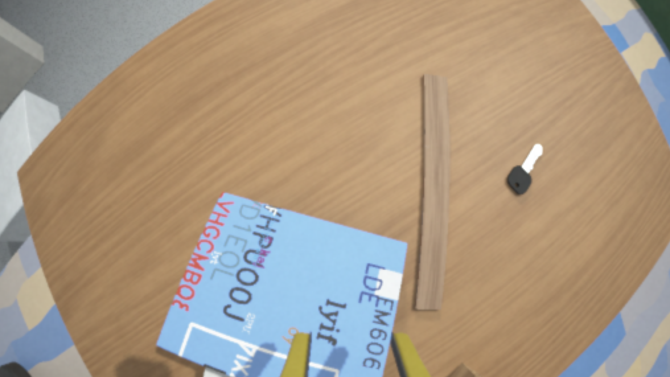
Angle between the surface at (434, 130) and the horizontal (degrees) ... 0°
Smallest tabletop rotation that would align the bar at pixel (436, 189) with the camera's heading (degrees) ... 6°
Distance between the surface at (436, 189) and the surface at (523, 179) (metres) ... 0.072 m
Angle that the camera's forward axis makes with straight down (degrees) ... 9°
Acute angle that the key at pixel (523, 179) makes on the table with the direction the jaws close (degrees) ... 51°
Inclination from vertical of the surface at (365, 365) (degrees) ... 64°
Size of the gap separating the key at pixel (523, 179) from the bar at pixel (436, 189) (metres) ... 0.047 m
